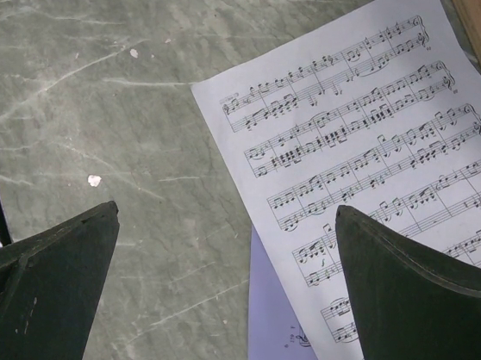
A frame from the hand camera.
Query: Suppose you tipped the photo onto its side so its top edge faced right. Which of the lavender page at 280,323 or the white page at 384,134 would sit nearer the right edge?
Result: The white page.
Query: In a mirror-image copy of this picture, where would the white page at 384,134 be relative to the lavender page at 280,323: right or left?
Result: Left.
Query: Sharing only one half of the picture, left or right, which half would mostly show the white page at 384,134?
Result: Right.
